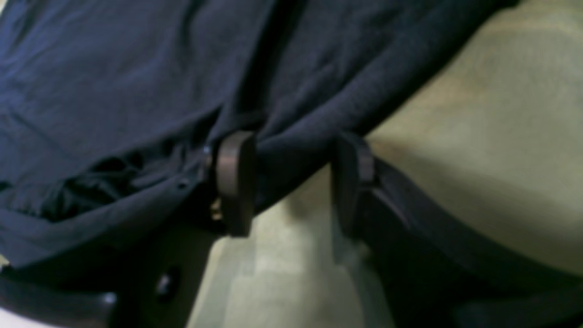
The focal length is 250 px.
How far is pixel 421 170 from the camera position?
10.2 cm

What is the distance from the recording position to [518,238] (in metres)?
0.092

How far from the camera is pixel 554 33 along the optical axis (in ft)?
0.331

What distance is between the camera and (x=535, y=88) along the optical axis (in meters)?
0.100

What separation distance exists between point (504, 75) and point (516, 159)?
1.43 inches

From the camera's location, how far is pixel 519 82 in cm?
10.2

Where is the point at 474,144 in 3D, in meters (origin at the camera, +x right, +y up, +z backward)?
(0.076, 0.008, -0.103)

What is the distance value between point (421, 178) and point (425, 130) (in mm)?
20

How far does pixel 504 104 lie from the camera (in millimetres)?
102

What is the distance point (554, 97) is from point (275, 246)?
0.132 meters

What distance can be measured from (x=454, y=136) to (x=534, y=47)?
5.0 cm

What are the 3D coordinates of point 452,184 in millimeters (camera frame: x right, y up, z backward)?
(66, -8, -103)

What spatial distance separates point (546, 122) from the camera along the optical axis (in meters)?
0.096

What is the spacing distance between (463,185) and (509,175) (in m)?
0.017

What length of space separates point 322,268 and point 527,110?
0.107 meters

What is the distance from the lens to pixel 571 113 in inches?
3.70

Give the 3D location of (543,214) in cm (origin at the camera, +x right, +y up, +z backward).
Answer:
(9.3, -1.9, -9.1)

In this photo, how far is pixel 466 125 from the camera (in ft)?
0.343
